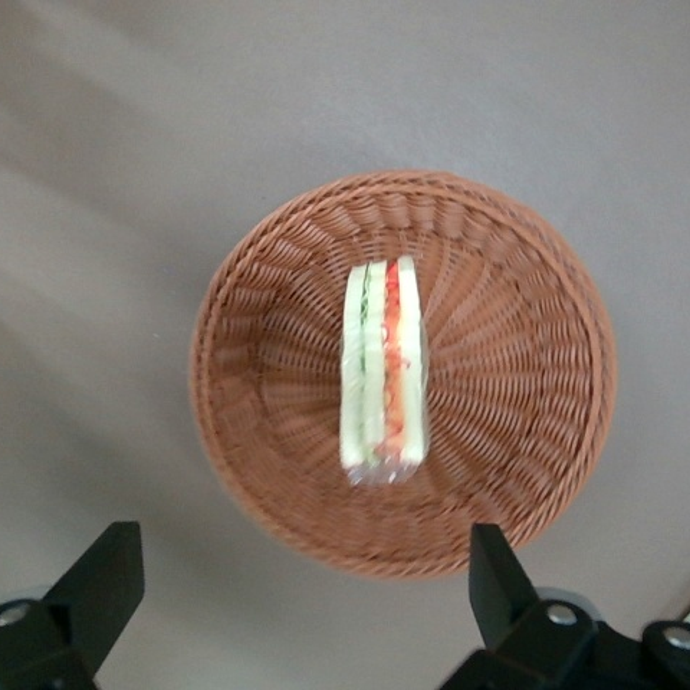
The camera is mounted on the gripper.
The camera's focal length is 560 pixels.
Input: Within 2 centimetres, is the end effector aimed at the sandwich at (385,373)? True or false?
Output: False.
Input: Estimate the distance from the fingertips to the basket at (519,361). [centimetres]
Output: 29.0 centimetres.
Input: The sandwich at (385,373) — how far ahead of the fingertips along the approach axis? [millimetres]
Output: 181 millimetres.
